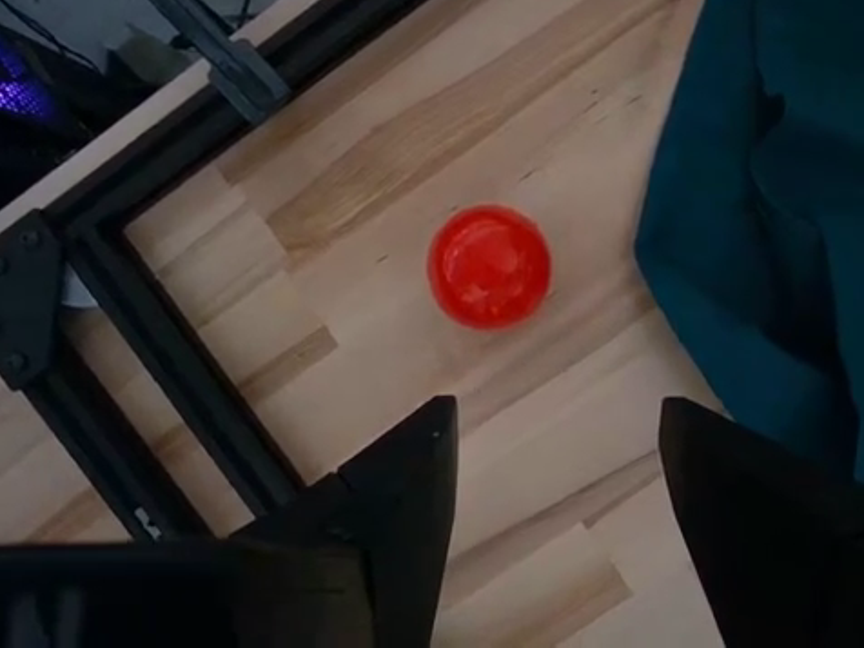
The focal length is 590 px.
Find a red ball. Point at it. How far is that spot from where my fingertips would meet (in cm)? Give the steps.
Where the fingertips would meet: at (563, 429), depth ~ 11.0 cm
Red ball: at (490, 265), depth ~ 24.7 cm
Forward = object depth - fingertip depth = 24.7 - 11.0 = 13.7 cm
Right of the fingertips ~ -1.8 cm
Down from the fingertips ~ -4.5 cm
Straight-line distance = sqrt(forward**2 + right**2 + down**2) = sqrt(13.7**2 + (-1.8)**2 + (-4.5)**2) = 14.5 cm
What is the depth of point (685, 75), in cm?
27.4
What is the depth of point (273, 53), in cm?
26.4
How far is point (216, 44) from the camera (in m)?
0.25
